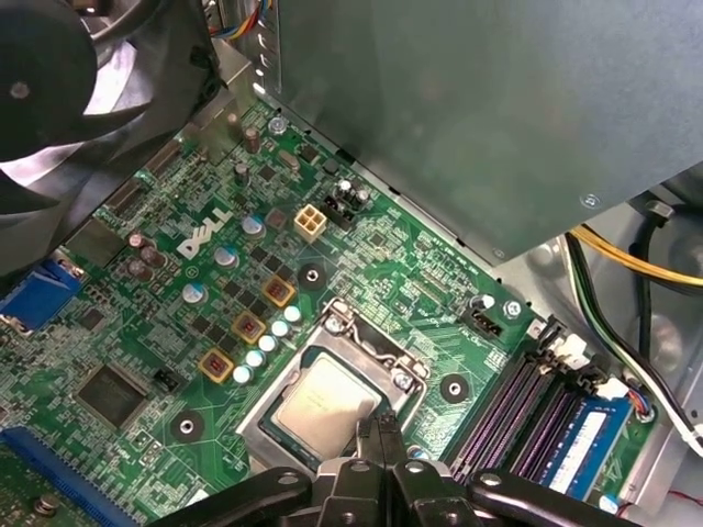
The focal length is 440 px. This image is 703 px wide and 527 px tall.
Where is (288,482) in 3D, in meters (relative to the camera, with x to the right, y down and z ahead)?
(-0.014, 0.049, 0.098)

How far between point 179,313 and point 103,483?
0.217 feet

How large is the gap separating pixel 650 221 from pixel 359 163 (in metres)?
0.153

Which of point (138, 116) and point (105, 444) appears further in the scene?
point (105, 444)

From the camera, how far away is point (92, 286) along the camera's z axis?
0.171 metres

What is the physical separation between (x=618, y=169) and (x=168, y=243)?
0.162 meters

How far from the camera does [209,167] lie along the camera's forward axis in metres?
0.189

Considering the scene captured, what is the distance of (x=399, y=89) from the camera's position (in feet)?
0.485

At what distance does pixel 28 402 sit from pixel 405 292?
0.496 feet

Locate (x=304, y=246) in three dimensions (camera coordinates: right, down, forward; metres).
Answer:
(-0.020, -0.010, 0.186)

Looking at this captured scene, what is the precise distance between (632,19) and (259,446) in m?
0.166

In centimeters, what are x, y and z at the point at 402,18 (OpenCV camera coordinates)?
(1.4, -7.1, 12.2)

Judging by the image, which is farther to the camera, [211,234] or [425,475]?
[211,234]

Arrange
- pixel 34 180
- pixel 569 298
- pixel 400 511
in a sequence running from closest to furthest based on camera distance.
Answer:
1. pixel 400 511
2. pixel 34 180
3. pixel 569 298

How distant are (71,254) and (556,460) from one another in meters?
0.207

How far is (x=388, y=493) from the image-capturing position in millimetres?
106

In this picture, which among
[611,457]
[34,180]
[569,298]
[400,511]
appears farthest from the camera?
[569,298]

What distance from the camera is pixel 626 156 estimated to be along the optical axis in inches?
4.40

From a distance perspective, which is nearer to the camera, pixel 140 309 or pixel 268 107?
pixel 140 309

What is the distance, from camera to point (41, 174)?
12.5cm

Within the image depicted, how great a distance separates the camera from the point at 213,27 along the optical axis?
16.6 centimetres

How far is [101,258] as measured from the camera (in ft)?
0.545

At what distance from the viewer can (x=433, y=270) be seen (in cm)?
19.2
